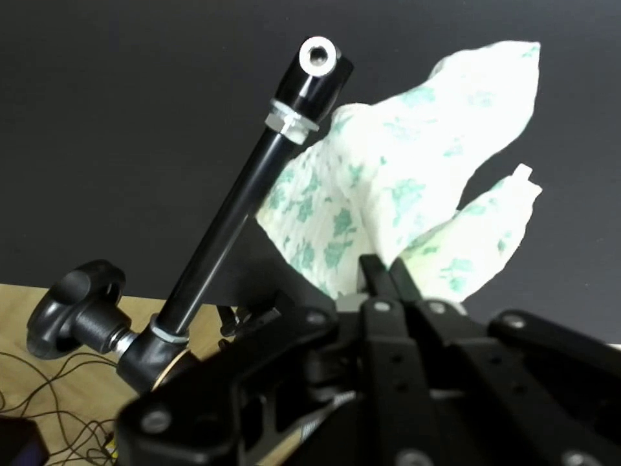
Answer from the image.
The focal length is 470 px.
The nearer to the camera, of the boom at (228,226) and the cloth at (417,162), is the cloth.
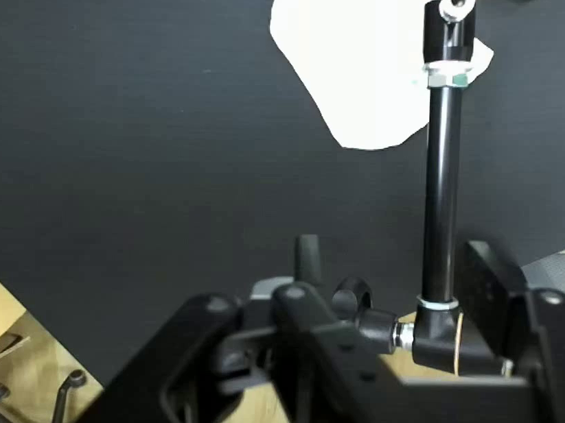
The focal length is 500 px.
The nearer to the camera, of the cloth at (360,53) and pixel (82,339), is the cloth at (360,53).
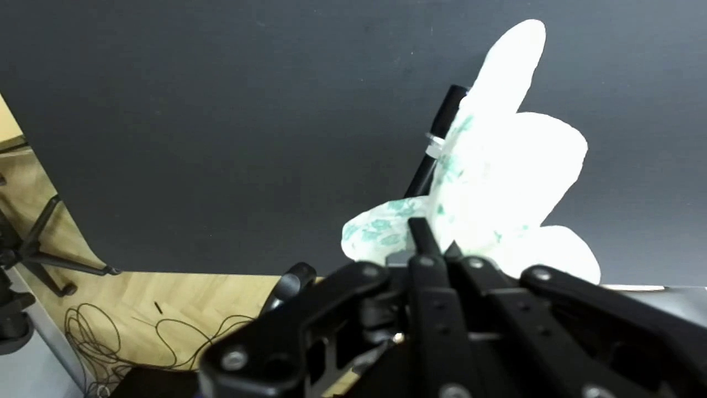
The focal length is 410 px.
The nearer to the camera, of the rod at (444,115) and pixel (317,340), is pixel (317,340).
